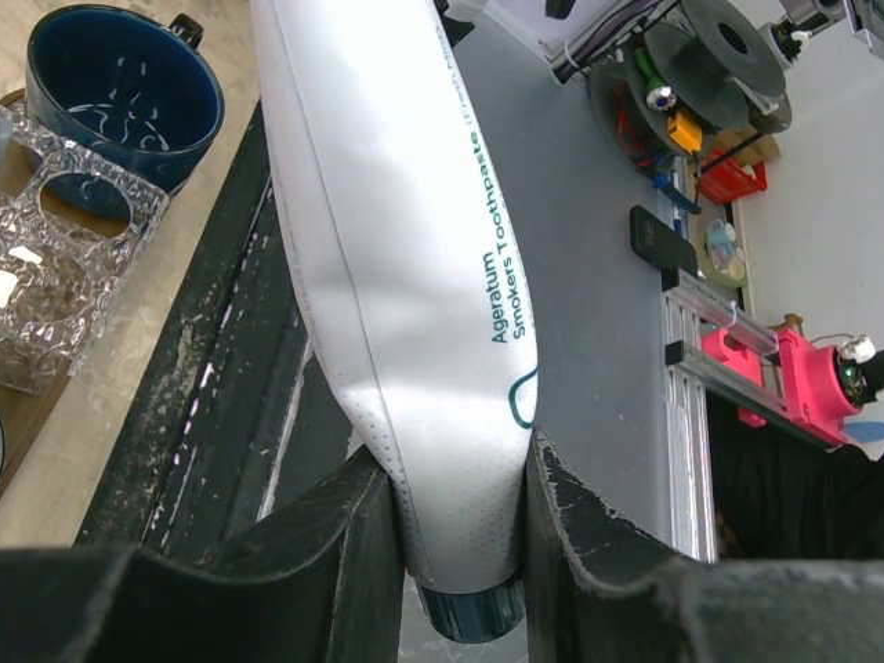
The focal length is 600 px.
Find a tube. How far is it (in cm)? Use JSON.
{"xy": [417, 235], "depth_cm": 9.3}
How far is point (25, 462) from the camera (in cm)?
32.2
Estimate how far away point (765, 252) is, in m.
2.953
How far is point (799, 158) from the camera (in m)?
2.984
